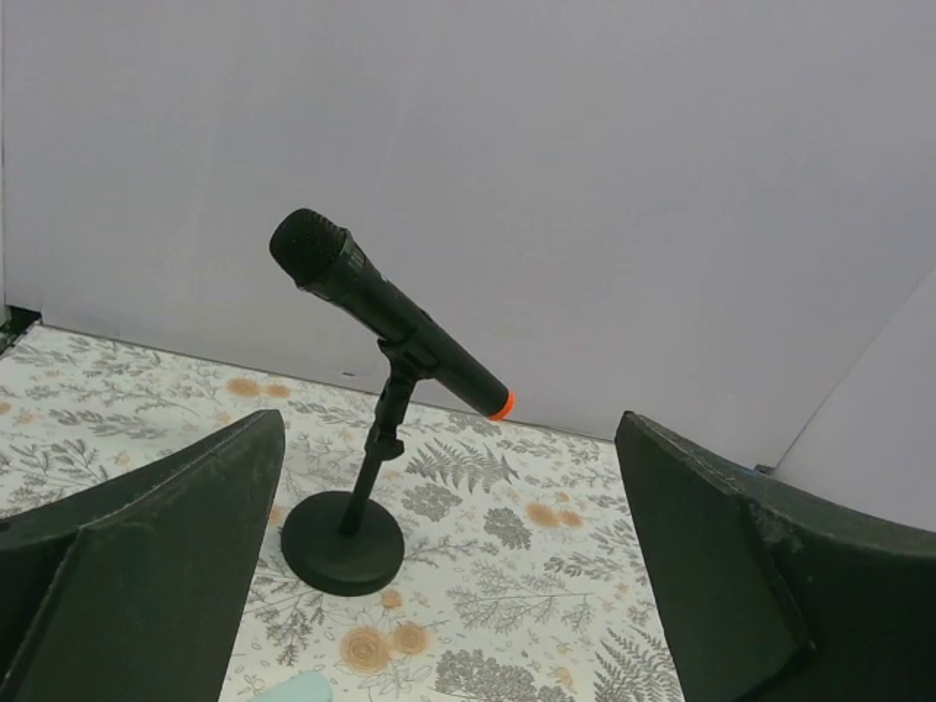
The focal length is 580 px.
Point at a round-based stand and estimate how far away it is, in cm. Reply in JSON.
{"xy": [348, 566], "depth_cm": 49.9}
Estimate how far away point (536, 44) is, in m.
0.617
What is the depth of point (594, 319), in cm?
80.9
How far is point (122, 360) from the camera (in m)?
0.650
